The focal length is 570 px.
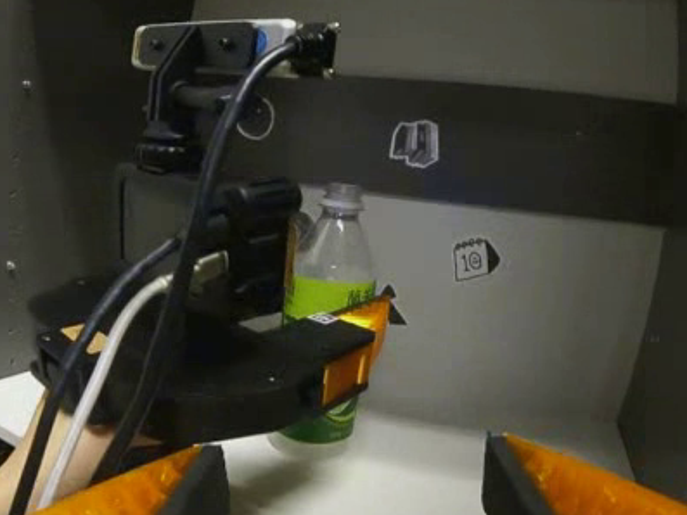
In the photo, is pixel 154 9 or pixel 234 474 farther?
pixel 154 9

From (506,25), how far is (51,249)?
436 mm

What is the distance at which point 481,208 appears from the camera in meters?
0.442

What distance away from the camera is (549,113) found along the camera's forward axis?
0.412m

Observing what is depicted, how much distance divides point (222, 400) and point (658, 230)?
36.6 centimetres

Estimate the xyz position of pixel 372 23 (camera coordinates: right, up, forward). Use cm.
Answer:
(2.6, 23.3, 44.6)

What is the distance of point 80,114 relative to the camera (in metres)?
0.409

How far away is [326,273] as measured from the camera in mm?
351

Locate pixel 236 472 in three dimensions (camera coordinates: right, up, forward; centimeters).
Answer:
(-7.0, -16.3, 33.7)

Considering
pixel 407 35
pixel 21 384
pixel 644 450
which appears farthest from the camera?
pixel 407 35

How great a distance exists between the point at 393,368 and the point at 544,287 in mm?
156

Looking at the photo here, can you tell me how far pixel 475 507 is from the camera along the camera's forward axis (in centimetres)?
31.8

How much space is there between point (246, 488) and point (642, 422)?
0.286 m

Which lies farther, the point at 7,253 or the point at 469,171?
the point at 469,171

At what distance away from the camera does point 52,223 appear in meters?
0.408

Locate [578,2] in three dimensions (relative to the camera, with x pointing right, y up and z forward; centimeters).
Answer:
(20.0, 23.8, 38.8)

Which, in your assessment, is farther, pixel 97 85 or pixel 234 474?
pixel 97 85

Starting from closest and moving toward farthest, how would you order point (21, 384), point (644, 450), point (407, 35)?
point (644, 450)
point (21, 384)
point (407, 35)

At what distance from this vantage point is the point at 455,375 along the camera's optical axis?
47.1cm

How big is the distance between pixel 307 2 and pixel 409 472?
18.05 inches

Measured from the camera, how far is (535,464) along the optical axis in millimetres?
128

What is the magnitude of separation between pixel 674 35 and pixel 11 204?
55.4 cm

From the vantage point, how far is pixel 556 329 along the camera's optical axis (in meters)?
0.438
